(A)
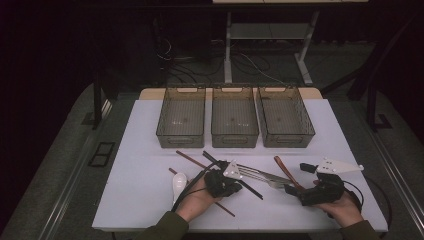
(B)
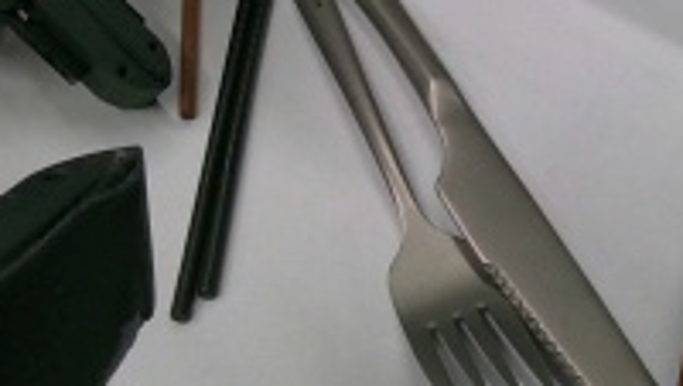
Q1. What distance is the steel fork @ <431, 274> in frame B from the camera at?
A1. Looks like 17.4 centimeters.

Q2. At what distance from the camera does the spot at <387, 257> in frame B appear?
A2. It's about 18.2 centimeters away.

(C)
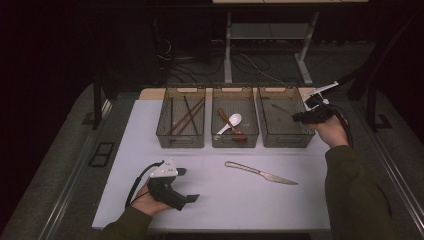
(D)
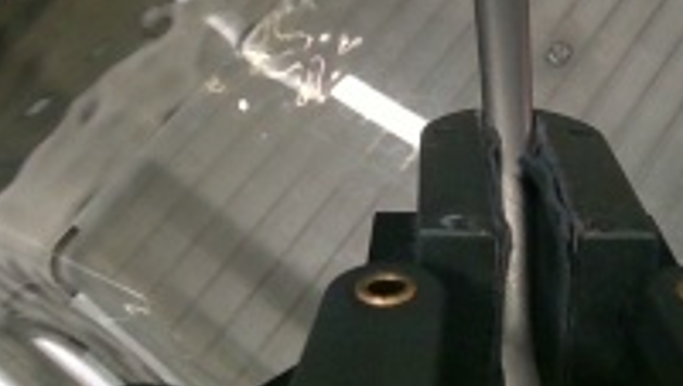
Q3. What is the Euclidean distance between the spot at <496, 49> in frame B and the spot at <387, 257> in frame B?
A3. Approximately 7.6 centimeters.

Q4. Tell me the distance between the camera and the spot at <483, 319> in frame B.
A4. 16.4 centimeters or so.

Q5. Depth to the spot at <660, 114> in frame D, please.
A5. Roughly 19.2 centimeters from the viewpoint.

